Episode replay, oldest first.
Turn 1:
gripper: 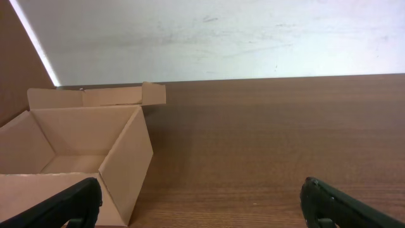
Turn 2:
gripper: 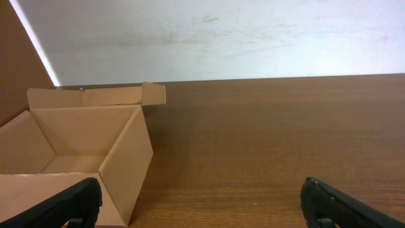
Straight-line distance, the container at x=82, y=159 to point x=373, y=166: 48 centimeters.
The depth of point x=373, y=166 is 31 centimeters.
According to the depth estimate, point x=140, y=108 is 31 centimeters from the camera.
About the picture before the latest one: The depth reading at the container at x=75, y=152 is 37 centimeters.
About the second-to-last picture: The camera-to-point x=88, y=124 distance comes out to 34 centimeters.
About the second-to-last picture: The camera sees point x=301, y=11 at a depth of 51 centimeters.
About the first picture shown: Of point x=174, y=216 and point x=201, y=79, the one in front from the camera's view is point x=174, y=216.
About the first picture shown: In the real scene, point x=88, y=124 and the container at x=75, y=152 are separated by 8 centimeters, point to point.
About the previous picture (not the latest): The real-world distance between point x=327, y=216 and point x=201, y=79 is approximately 57 centimeters.
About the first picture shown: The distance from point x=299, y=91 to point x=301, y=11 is 20 centimeters.
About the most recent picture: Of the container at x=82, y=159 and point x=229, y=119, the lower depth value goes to the container at x=82, y=159.
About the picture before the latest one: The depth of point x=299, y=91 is 53 centimeters.
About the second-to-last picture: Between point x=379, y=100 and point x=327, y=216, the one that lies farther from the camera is point x=379, y=100.
